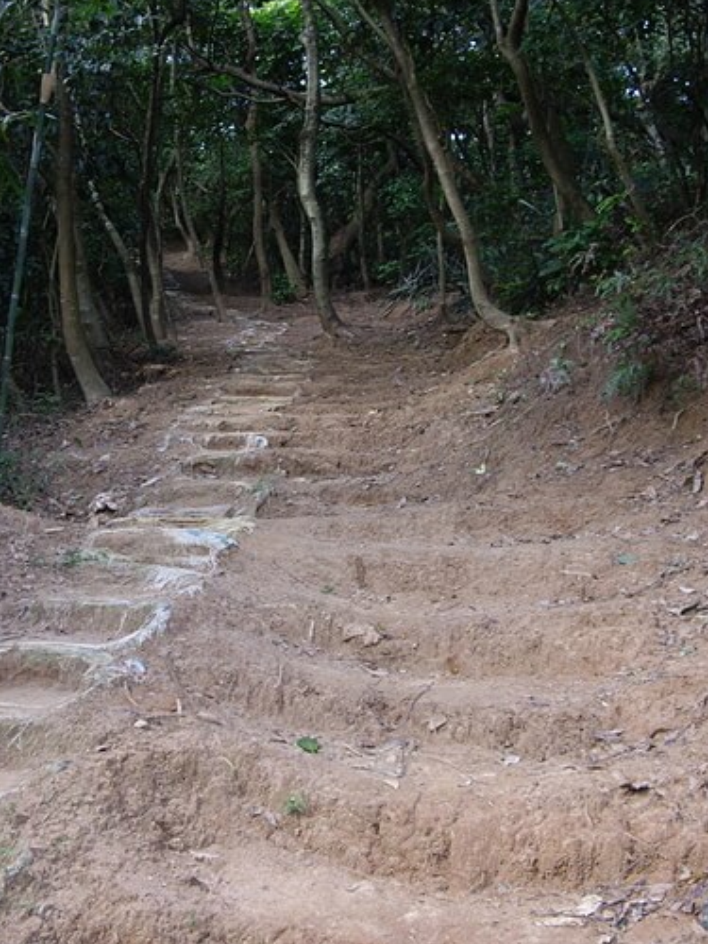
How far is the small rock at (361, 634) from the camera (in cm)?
450.8
